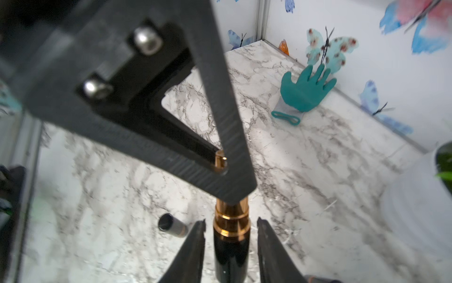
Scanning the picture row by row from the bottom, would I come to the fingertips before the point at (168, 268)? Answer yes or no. No
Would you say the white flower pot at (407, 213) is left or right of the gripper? Right
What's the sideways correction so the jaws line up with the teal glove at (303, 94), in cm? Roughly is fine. Right by 19 cm
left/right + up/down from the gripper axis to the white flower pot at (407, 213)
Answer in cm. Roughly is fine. Right by 24 cm, down by 9 cm
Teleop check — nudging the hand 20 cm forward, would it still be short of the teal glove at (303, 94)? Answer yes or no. Yes
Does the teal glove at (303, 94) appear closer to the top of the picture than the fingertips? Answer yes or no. Yes
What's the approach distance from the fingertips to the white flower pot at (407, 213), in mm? Approx. 86 mm
